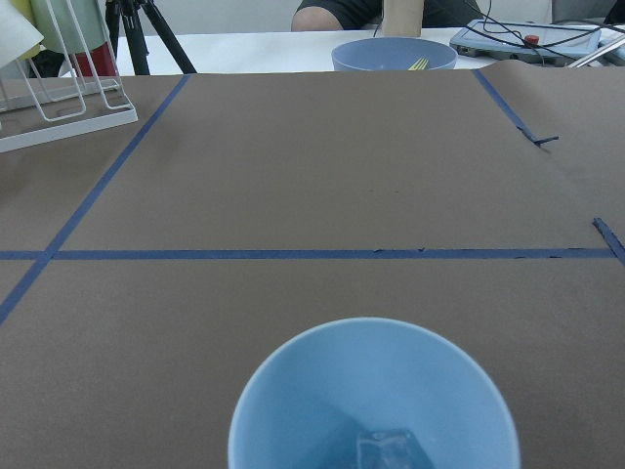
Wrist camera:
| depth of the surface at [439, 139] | 45.9 centimetres |
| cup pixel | [370, 401] |
